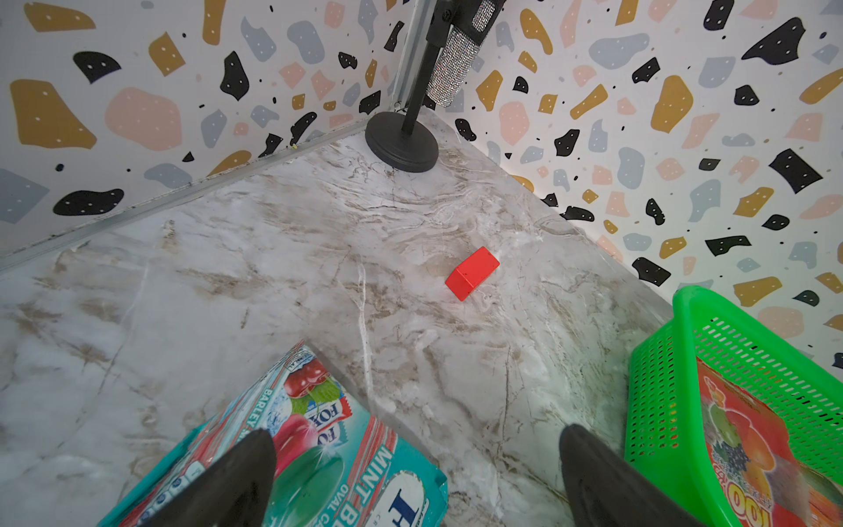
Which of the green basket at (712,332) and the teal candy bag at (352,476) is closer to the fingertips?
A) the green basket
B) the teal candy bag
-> B
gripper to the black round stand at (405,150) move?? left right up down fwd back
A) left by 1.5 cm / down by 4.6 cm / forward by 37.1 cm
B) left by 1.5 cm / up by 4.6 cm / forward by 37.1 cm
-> B
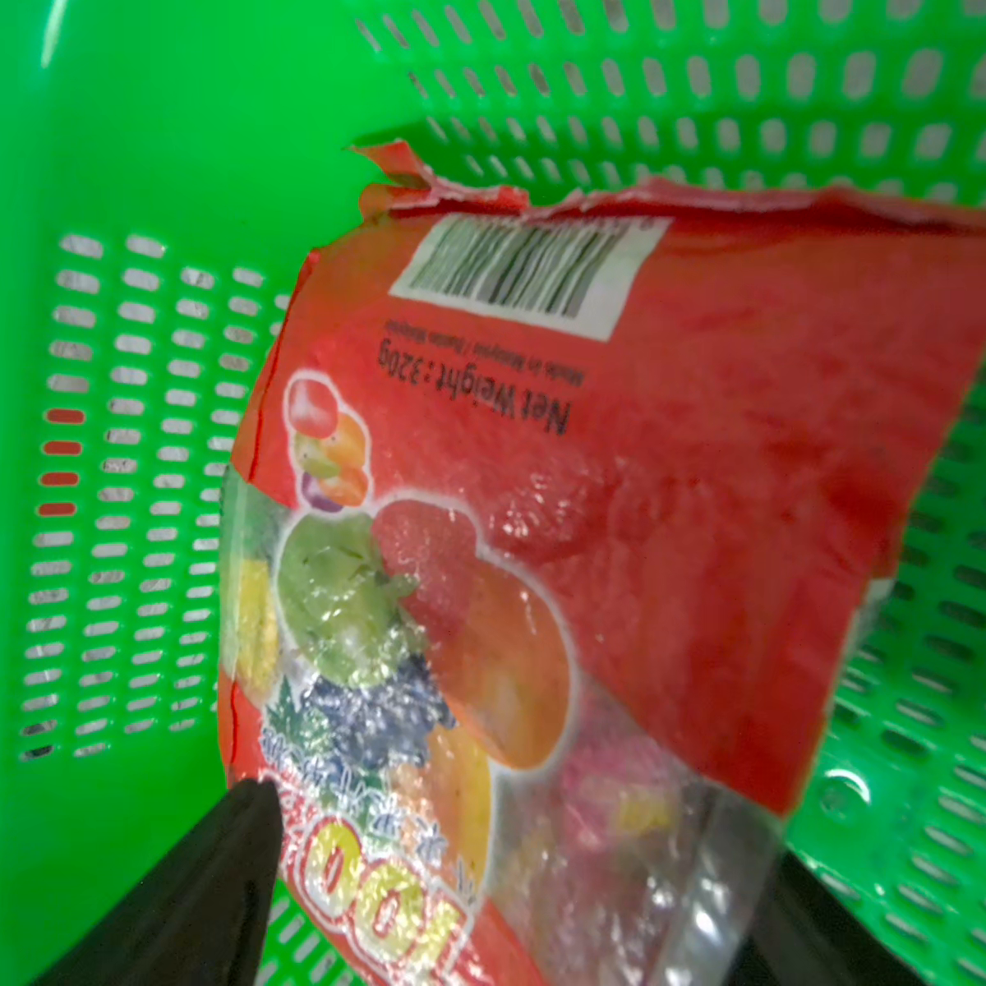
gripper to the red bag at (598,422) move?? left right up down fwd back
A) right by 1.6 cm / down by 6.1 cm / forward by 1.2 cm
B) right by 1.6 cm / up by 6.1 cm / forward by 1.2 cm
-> B
